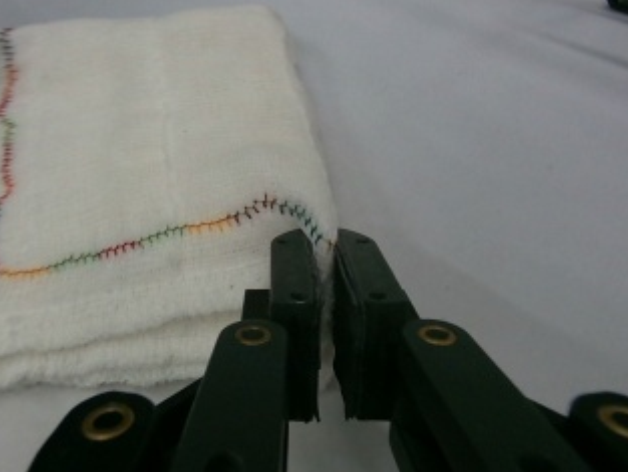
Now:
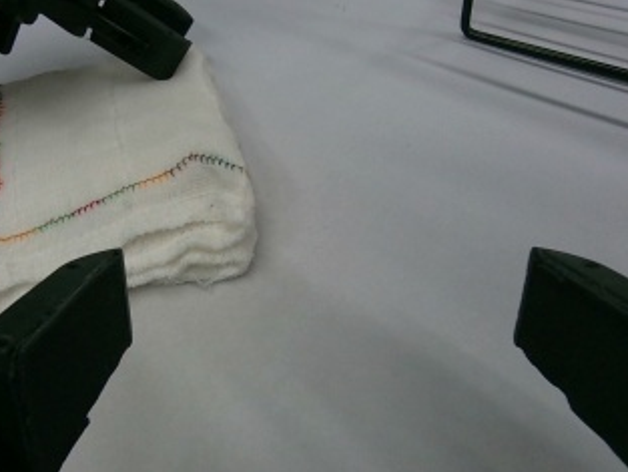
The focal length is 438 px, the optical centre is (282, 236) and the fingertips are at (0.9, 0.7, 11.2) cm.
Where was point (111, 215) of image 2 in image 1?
[150, 270]
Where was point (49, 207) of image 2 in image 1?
[69, 238]
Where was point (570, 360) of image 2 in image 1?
out of view
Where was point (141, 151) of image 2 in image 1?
[195, 176]
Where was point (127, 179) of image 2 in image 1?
[174, 217]
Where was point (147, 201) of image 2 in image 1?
[201, 259]
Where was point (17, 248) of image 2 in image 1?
[24, 291]
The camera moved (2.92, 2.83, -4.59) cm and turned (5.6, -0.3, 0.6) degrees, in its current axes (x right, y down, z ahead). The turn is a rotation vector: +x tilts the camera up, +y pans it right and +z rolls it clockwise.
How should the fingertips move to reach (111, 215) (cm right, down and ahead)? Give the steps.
Same point in image 1: (150, 270)
Lens distortion: small
Without the rotation = (150, 270) rotated by (-5.6, 0.3, -0.6) degrees = (151, 315)
Shift in y = 315 − 215 = 100 px
Pixels from centre = 315 − 236 = 79 px
Depth = (focal length × move down − pixels from centre × move ahead) ÷ shift = (438 × 2.83 − 79 × (-4.59)) ÷ 100 = (1239.54 − (-362.61)) ÷ 100 = 1602.15 ÷ 100 = 16.0 cm
Right of the camera = (x − centre x) × depth ÷ focal length = (111 − 282) × 16.0 ÷ 438 = -6.2 cm
Down from the camera = (y − centre y) × depth ÷ focal length = (215 − 236) × 16.0 ÷ 438 = -0.8 cm
Offset = (right, down, depth) − fingertips = (-6.2, -0.8, 16.0) − (0.9, 0.7, 11.2) = (-7.1, -1.5, 4.8) cm
Would closing now pinch that exact spot? no
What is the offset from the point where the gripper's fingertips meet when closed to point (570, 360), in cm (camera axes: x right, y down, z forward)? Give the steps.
Same point in image 1: out of view, so can't triangulate
Depth ≈ 8.0 cm
Right of the camera = (x − centre x) × depth ÷ focal length = (570 − 282) × 8.0 ÷ 438 = 5.3 cm
Down from the camera = (y − centre y) × depth ÷ focal length = (360 − 236) × 8.0 ÷ 438 = 2.3 cm
Offset = (right, down, depth) − fingertips = (5.3, 2.3, 8.0) − (0.9, 0.7, 11.2) = (4.4, 1.6, -3.2) cm
Would closing now pinch that exact spot? maybe
